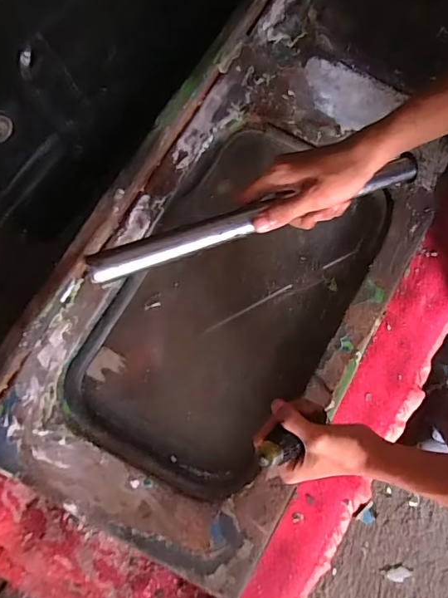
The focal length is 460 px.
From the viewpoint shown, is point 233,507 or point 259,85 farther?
point 259,85

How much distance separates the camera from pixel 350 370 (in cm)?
56.3

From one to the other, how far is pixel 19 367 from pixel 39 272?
14.7cm

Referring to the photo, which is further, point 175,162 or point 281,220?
point 175,162

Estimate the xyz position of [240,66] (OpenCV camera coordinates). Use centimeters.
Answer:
(2.8, -32.7, 62.8)

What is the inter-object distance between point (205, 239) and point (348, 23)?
0.461m

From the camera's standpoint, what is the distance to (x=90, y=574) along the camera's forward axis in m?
0.633

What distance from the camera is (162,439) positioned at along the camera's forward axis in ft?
1.962

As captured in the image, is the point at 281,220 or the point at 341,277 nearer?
the point at 281,220

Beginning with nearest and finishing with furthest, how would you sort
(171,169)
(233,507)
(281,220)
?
1. (281,220)
2. (233,507)
3. (171,169)

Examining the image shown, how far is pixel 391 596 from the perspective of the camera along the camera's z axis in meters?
1.158

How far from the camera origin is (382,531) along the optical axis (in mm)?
1189

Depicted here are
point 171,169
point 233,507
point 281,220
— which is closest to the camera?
point 281,220

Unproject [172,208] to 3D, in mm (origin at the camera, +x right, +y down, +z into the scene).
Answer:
(-59, -122, 619)

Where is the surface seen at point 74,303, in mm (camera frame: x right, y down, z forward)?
(-173, 0, 618)

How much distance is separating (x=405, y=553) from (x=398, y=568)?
0.127 ft

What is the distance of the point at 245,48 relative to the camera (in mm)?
633

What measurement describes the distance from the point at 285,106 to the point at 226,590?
0.598m

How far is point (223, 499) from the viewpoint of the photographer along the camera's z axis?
0.567 meters

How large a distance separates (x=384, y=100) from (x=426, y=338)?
1.128 feet

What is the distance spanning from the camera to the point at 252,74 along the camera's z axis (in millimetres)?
627

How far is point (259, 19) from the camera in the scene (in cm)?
63.3

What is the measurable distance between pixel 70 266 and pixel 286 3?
47.4cm
